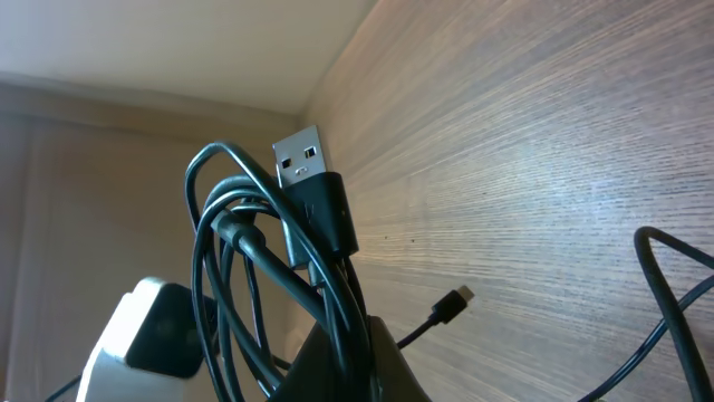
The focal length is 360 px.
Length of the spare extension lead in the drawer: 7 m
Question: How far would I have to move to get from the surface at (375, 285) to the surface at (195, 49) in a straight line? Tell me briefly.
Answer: Looks like 0.571 m.

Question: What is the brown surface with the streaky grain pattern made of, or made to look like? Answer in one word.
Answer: Wood

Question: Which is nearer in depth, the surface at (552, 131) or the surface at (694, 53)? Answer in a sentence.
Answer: I'd say the surface at (694, 53).

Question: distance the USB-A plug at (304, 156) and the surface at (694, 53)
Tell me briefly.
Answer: 0.194 m

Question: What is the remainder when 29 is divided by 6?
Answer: The remainder is 5, because 6 times 4 is 24.

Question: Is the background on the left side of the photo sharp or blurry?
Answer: The background on the left is blurry.

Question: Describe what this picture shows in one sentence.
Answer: A bundle of looped black cables with metal-tipped plugs is seen close up in front of a wood-grain surface, with a blurry beige background to the left.

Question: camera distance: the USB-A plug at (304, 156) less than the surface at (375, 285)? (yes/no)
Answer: yes

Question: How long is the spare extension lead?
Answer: 7 m

